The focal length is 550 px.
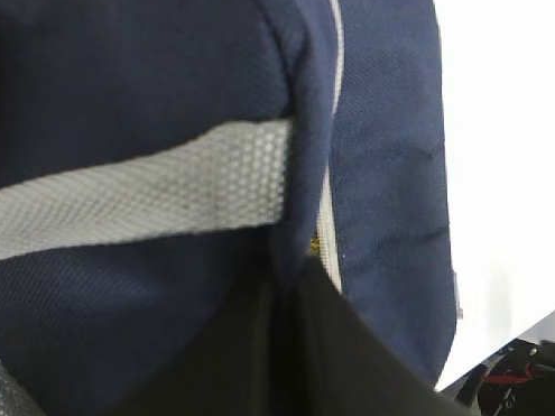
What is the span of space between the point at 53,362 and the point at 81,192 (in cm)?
4.1

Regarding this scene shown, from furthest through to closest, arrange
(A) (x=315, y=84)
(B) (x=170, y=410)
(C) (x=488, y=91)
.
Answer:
(C) (x=488, y=91), (A) (x=315, y=84), (B) (x=170, y=410)

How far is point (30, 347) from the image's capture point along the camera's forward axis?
121 mm

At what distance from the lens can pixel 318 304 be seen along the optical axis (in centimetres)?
9.5

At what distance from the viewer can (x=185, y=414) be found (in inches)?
2.48

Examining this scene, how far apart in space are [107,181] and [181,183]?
1.4 centimetres

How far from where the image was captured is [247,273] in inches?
4.20

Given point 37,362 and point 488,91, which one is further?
point 488,91

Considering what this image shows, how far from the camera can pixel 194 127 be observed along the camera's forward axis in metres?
0.105

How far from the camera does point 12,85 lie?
0.111m

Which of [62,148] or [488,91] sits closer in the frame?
[62,148]

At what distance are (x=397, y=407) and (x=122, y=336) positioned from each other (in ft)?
0.232

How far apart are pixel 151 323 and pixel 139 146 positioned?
3.8cm

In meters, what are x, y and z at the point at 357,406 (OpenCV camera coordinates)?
(0.009, 0.023, 0.066)

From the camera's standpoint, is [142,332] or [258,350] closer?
[258,350]

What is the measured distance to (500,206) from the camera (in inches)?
22.89

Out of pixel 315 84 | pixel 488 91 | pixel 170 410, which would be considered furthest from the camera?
pixel 488 91

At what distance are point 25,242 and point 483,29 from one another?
507 mm

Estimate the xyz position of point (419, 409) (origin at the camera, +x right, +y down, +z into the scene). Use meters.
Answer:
(0.016, 0.023, 0.066)

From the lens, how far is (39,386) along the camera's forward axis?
12.4 cm

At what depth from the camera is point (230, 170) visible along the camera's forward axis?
3.98 inches

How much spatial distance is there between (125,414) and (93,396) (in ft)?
0.220

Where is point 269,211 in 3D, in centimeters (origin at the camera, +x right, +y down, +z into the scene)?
(-0.1, 0.1, 10.4)
